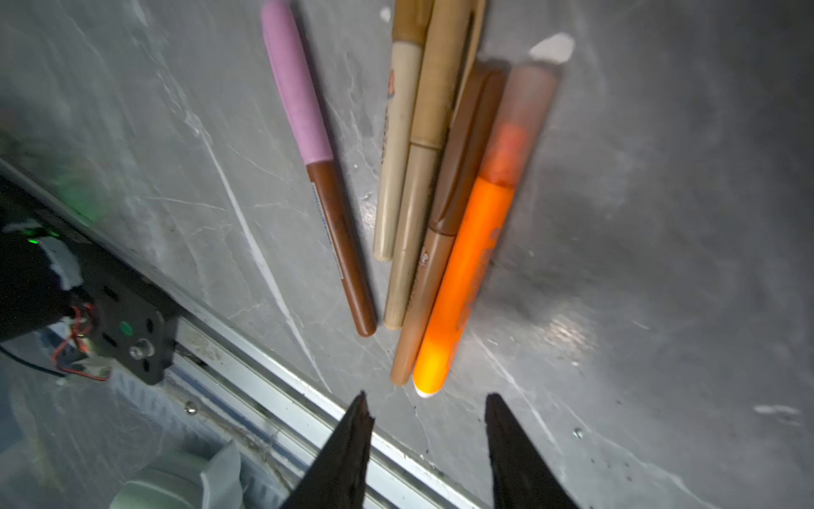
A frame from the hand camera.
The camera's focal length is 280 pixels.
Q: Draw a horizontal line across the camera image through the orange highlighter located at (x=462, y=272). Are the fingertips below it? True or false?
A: True.
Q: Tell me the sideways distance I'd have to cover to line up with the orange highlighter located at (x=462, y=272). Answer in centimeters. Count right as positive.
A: 1.6
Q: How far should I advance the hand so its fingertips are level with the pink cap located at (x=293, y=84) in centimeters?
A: 7.0
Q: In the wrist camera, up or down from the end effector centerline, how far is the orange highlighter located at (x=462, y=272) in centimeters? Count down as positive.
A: -2.8
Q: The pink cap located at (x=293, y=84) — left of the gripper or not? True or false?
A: True.
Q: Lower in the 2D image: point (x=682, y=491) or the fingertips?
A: Point (x=682, y=491).
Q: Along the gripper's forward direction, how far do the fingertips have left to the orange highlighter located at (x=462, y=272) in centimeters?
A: 3.4
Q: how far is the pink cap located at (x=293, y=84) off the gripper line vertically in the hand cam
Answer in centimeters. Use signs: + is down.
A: -9.0
